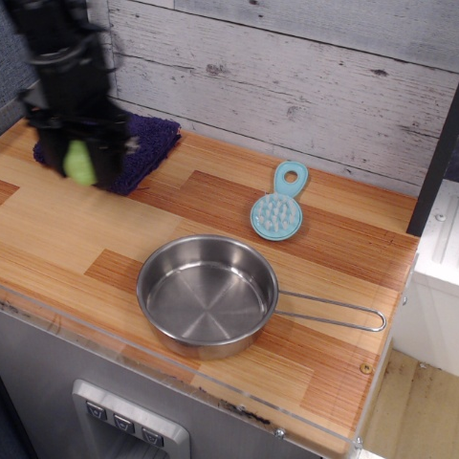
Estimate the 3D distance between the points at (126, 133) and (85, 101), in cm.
3.8
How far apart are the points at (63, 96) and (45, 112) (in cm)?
4.3
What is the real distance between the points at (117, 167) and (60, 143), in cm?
4.8
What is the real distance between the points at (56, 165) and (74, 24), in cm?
11.9
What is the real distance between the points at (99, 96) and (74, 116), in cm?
2.8
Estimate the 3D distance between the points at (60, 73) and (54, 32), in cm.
2.7
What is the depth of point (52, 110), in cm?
41.9
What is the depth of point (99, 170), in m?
0.435
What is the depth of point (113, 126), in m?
0.421
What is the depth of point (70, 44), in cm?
38.2
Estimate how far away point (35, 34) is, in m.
0.374
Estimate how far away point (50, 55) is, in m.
0.382
